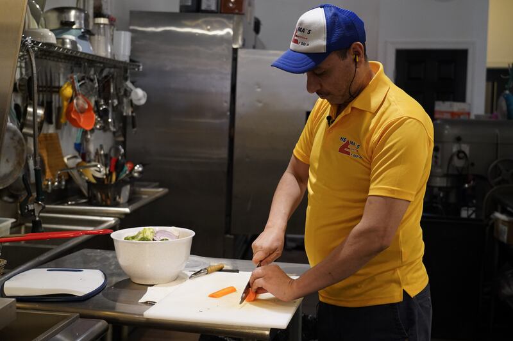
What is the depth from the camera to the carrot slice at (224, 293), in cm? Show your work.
Opposite edges: (209, 297), (235, 288)
True size parallel to the image plane ~ 6.8 cm
Apparent size = sqrt((235 - 209)**2 + (297 - 288)**2) = 28 px
Focal length ~ 550 px
Depth = focal length * true size / apparent size = 550 * 6.8 / 28 = 133.6 cm
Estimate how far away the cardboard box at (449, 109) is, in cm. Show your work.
Opposite edges: (434, 110), (470, 110)
True size parallel to the image plane ~ 28.0 cm
Apparent size = 470 - 434 = 36 px
Depth = focal length * true size / apparent size = 550 * 28.0 / 36 = 427.8 cm
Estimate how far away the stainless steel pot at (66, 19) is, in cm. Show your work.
Opposite edges: (43, 18), (88, 17)
True size parallel to the image plane ~ 20.6 cm
Apparent size = sqrt((88 - 43)**2 + (18 - 17)**2) = 45 px
Depth = focal length * true size / apparent size = 550 * 20.6 / 45 = 251.8 cm
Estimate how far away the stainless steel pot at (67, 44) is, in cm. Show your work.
Opposite edges: (56, 41), (79, 48)
True size parallel to the image plane ~ 10.5 cm
Apparent size = sqrt((79 - 56)**2 + (48 - 41)**2) = 24 px
Depth = focal length * true size / apparent size = 550 * 10.5 / 24 = 240.6 cm
